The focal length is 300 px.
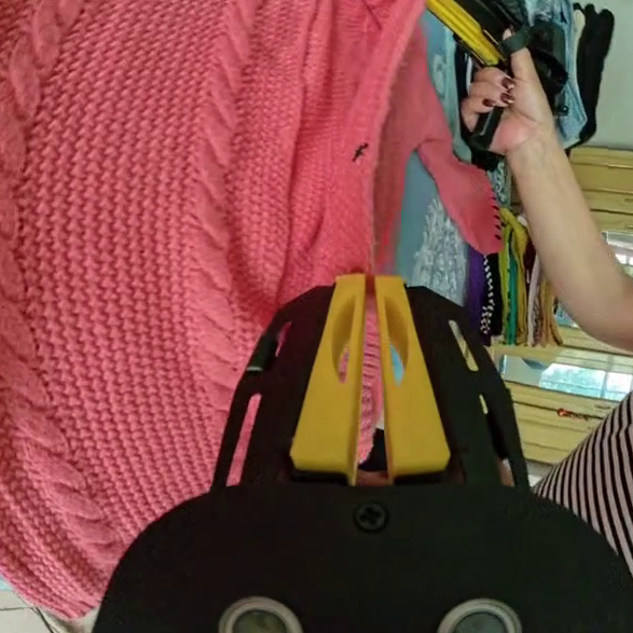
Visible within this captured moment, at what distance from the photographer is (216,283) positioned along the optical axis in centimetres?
17.4

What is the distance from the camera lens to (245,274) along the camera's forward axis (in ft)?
0.63

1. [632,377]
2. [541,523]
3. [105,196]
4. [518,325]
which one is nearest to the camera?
[541,523]

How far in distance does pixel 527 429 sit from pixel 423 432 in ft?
5.85

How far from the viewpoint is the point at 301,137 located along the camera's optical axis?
0.672 feet

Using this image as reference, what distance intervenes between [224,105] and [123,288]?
11.8 cm

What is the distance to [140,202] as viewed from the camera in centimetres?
13.8

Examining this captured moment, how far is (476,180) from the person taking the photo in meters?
0.49

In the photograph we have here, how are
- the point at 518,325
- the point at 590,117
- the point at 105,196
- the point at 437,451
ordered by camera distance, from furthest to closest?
the point at 518,325, the point at 590,117, the point at 105,196, the point at 437,451

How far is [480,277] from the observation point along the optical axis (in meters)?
0.69

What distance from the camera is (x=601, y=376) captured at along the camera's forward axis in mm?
1105

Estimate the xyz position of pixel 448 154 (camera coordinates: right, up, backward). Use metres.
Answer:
(0.207, 0.262, -0.416)

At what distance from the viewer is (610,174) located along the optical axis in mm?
913

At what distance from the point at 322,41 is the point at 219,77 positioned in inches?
4.12

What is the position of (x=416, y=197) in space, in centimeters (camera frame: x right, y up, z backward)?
(14.6, 17.7, -41.3)

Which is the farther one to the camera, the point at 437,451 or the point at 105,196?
the point at 105,196

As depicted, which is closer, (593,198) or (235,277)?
(235,277)

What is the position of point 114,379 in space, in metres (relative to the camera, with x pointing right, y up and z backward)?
(-0.108, -0.034, -0.143)

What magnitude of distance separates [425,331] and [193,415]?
156mm

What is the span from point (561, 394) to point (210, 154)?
1.77 meters

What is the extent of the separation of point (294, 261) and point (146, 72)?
0.16 m

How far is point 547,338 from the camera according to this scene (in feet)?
2.01

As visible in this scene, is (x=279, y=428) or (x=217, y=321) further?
(x=217, y=321)
